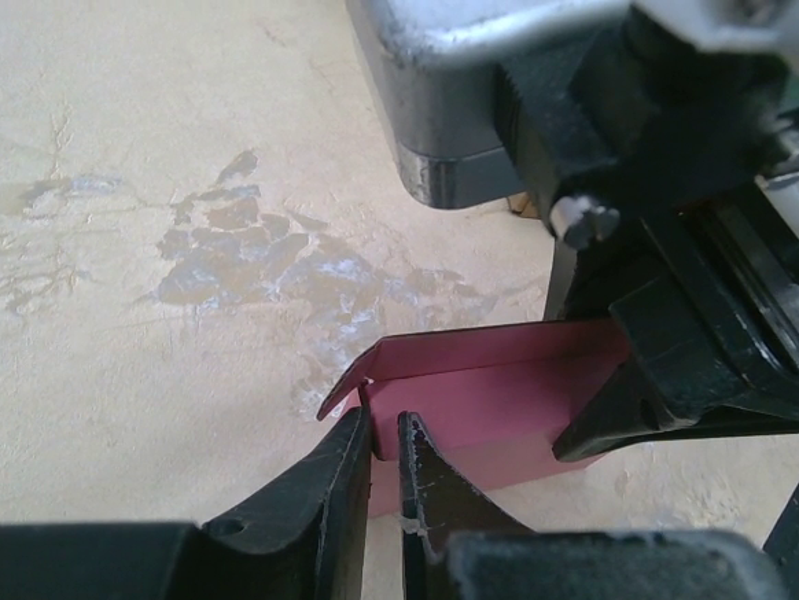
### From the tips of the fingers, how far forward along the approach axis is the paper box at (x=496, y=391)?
Roughly 1.8 cm ahead of the tips.

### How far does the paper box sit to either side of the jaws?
Approximately 3.4 cm to the right.

